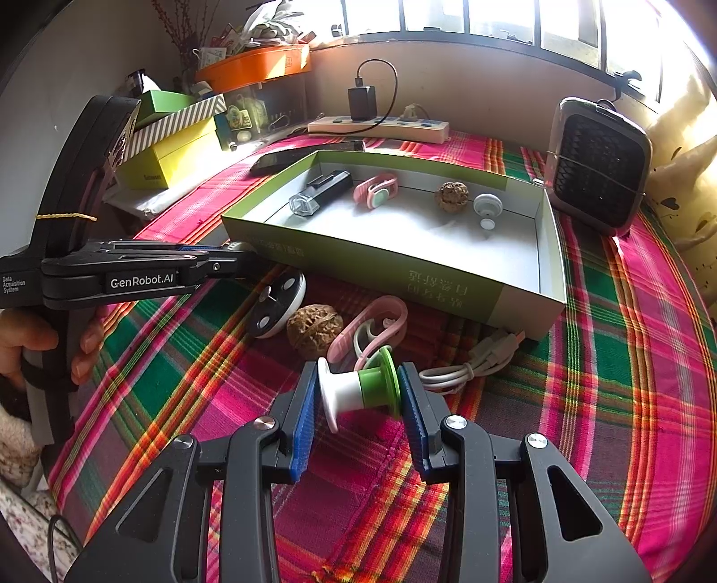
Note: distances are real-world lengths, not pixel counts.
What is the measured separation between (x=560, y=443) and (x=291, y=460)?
0.419 ft

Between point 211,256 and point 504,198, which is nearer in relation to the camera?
point 211,256

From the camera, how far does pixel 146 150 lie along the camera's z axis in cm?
33.1

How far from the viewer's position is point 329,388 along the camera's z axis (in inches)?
4.15

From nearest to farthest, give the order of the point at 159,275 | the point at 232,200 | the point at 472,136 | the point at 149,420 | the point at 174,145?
1. the point at 159,275
2. the point at 149,420
3. the point at 232,200
4. the point at 174,145
5. the point at 472,136

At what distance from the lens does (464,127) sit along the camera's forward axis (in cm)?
45.1

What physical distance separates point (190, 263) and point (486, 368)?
6.11 inches

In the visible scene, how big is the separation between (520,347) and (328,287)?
0.125 m

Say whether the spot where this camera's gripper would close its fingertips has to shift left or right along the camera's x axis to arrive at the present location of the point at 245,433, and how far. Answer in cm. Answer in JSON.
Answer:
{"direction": "left", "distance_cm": 3.4}

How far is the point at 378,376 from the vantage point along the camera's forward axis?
4.30 inches

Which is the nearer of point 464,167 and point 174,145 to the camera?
point 464,167

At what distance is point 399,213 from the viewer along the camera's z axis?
0.753ft

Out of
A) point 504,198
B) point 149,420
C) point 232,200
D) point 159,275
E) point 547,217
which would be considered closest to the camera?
point 159,275

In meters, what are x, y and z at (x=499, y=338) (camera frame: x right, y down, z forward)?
(0.077, 0.020, 0.134)

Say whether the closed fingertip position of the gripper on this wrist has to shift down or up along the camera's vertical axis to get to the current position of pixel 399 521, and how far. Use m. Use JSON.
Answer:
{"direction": "down", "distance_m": 0.057}

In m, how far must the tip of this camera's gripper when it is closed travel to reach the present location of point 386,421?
0.025

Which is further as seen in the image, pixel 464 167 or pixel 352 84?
pixel 352 84

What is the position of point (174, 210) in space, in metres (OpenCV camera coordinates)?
(-0.255, -0.126, 0.310)

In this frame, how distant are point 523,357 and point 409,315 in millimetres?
72

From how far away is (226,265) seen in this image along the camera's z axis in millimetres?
158

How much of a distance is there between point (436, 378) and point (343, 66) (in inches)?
26.72

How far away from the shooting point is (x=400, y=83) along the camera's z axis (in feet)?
1.469

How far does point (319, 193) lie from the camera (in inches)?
9.12

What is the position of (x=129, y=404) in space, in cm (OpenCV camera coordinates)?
(-15.2, 7.0, 12.8)

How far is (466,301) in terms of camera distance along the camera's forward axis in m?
0.141

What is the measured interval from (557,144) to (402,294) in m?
0.233

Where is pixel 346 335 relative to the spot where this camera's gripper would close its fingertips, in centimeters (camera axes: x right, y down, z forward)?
(-0.6, -2.0, 0.6)
